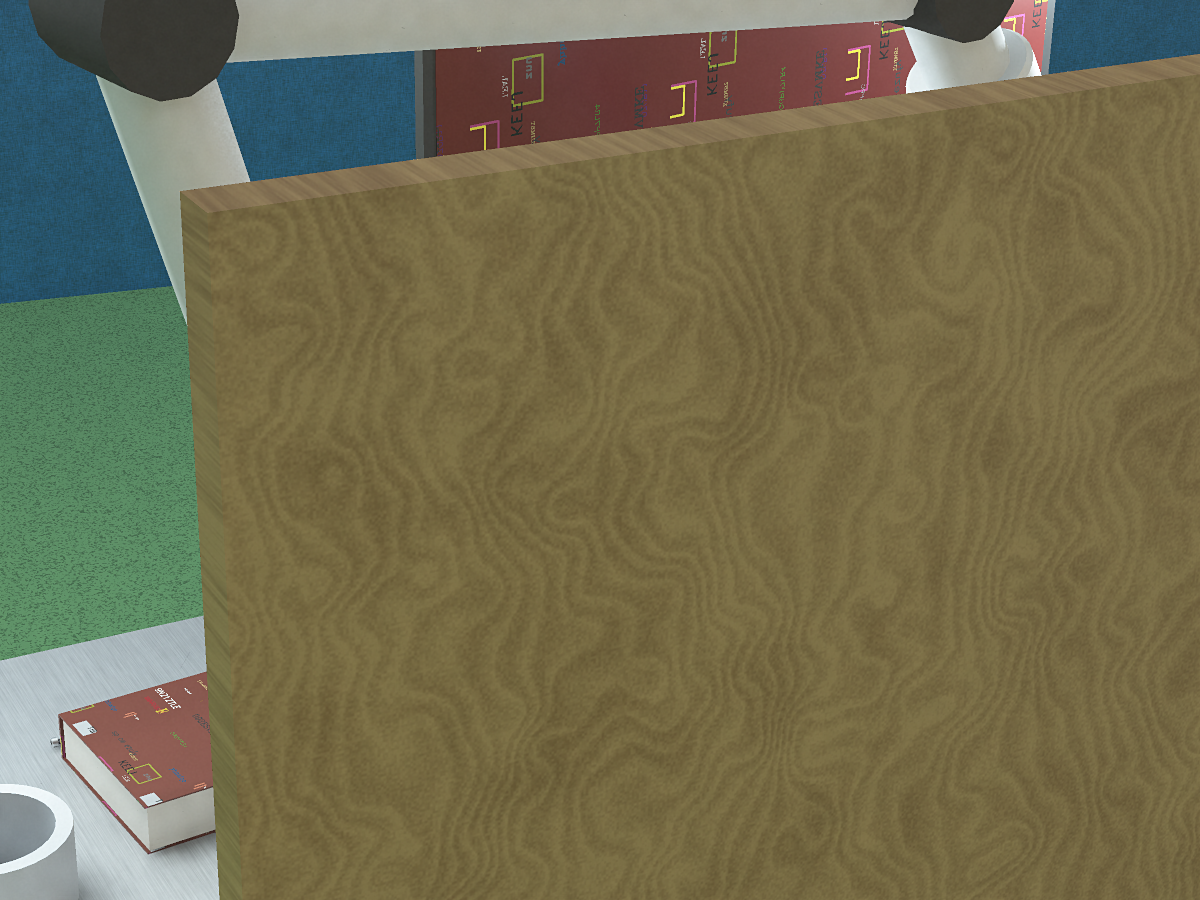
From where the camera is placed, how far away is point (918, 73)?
132.1cm

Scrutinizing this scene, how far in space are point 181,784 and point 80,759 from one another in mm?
96

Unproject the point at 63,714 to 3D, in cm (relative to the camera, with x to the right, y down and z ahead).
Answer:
(-33.4, 16.4, 144.5)

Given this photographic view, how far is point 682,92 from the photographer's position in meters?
1.467

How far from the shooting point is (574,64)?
140.1 cm

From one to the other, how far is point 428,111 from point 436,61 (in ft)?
0.096

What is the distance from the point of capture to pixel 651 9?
3.703 feet

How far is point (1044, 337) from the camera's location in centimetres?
72.7

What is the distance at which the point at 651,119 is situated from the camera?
1457 mm

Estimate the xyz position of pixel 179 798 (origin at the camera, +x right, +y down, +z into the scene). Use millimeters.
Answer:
(-247, 204, 1364)

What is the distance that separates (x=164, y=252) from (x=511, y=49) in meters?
0.382

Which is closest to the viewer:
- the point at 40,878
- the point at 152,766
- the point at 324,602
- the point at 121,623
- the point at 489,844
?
the point at 324,602

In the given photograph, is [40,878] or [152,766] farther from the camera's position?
[152,766]

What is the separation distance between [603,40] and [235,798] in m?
0.848

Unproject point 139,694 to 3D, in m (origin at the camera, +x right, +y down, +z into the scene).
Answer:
(-0.291, 0.155, 1.470)

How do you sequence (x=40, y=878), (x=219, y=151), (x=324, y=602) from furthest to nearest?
(x=40, y=878), (x=219, y=151), (x=324, y=602)

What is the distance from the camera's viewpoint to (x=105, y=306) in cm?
451.9

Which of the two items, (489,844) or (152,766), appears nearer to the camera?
(489,844)

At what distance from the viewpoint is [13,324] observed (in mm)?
4419

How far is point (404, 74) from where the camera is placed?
4.637m

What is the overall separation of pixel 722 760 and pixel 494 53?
2.366 ft

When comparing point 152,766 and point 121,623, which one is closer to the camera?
point 152,766

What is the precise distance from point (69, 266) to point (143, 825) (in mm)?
3321
